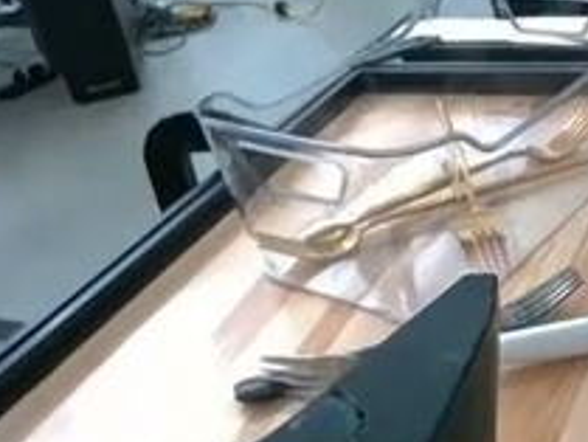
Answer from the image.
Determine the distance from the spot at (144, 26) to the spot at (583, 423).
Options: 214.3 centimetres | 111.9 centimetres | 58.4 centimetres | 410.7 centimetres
410.7 centimetres
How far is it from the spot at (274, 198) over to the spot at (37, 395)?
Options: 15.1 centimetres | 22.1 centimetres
15.1 centimetres
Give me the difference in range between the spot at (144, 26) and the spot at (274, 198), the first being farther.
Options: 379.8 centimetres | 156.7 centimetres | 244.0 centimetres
379.8 centimetres
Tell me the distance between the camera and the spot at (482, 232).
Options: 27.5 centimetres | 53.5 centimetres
53.5 centimetres
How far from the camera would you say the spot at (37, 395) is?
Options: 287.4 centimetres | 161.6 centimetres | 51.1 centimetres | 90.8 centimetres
51.1 centimetres
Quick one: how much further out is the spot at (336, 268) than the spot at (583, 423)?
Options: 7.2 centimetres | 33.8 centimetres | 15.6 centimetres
15.6 centimetres
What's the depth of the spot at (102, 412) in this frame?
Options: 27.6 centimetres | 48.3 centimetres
48.3 centimetres
